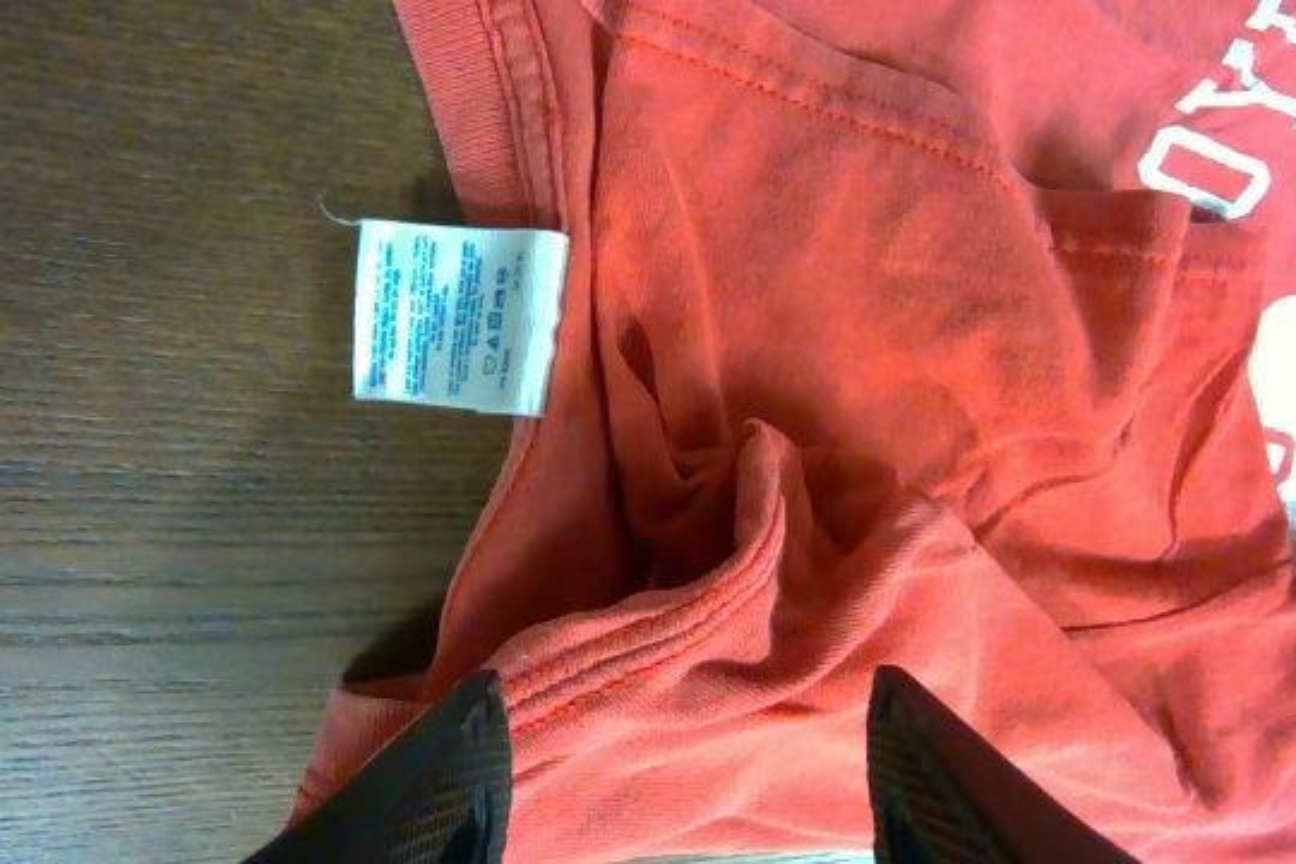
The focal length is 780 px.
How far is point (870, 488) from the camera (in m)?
0.172
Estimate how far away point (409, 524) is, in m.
0.160
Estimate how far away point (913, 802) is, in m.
0.076
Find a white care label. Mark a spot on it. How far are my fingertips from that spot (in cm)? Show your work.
Where the fingertips would meet: at (686, 709), depth ≈ 9.5 cm
White care label: at (457, 318), depth ≈ 14.6 cm
Ahead = object depth - fingertip depth = 14.6 - 9.5 = 5.1 cm
Right of the fingertips ≈ -4.3 cm
Down from the fingertips ≈ -5.5 cm
Distance = sqrt(ahead^2 + right^2 + down^2) = sqrt(5.1^2 + (-4.3)^2 + (-5.5)^2) = 8.6 cm
